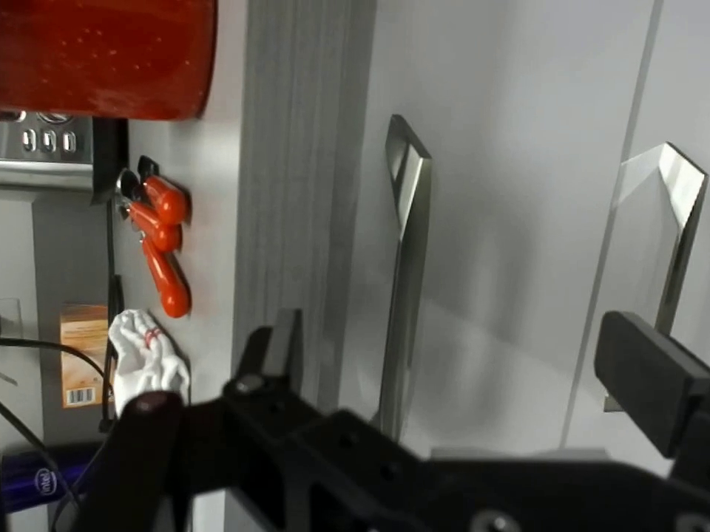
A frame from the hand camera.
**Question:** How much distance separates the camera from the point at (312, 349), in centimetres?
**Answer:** approx. 22.4 cm

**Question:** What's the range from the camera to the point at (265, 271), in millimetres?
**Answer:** approx. 204 mm

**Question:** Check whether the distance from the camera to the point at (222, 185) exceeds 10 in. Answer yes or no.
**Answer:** no

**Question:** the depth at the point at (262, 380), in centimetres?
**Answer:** approx. 11.7 cm

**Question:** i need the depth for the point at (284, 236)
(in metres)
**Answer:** approx. 0.205 m

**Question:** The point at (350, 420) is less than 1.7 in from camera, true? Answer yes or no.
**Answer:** no

